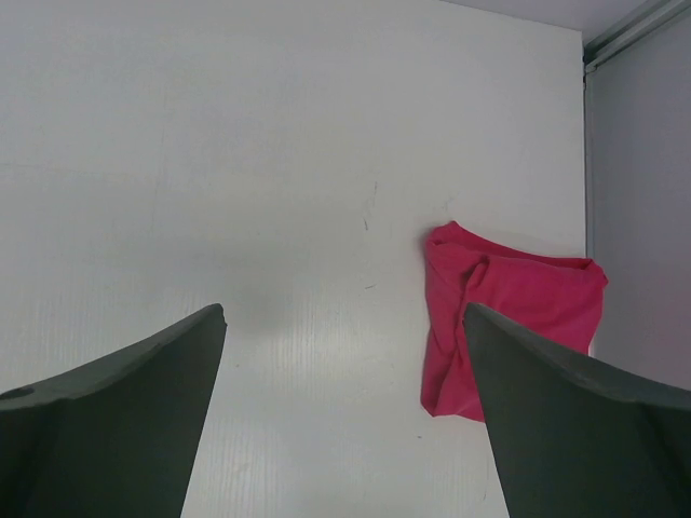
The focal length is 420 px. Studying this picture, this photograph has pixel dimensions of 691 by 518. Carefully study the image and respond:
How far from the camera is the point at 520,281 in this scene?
18.05 inches

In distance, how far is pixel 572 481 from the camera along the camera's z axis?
3.13 inches

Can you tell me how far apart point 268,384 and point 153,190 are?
227 mm

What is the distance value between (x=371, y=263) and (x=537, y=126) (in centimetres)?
28.4

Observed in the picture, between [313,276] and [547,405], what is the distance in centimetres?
37.0

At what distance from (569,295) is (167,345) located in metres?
0.472

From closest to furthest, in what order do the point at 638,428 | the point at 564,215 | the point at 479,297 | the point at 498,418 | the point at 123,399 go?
1. the point at 638,428
2. the point at 123,399
3. the point at 498,418
4. the point at 479,297
5. the point at 564,215

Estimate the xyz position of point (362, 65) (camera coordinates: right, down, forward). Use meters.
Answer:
(0.018, -0.229, 0.482)

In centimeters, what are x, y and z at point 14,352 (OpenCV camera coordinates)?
(-30.4, 8.0, 38.1)

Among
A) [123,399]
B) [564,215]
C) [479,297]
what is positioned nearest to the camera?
[123,399]

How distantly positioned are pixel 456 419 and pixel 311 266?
239mm

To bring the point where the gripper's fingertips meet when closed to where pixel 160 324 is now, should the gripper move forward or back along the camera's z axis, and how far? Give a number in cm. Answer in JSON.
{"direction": "forward", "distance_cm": 26.1}

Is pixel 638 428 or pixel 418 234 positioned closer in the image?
pixel 638 428

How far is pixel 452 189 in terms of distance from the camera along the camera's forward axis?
0.496 m

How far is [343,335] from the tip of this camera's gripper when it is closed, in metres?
0.309

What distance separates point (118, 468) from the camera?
0.081m

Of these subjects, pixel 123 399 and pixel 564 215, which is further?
pixel 564 215

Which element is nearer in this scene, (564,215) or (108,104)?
(108,104)

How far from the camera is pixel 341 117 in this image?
47.1 cm

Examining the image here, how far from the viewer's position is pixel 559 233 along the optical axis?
527 mm

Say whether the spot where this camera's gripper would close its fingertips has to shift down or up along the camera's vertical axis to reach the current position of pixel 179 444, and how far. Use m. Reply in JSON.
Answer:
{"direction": "down", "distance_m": 0.030}

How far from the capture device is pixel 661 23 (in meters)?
0.508

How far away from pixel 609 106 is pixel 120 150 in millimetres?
623

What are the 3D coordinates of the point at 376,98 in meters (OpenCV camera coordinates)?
(0.034, -0.191, 0.483)

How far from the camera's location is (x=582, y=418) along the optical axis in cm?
7.6

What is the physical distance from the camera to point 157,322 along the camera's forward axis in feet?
1.346

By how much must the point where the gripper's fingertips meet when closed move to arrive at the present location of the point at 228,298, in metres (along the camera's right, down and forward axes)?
(-0.119, 0.017, 0.278)
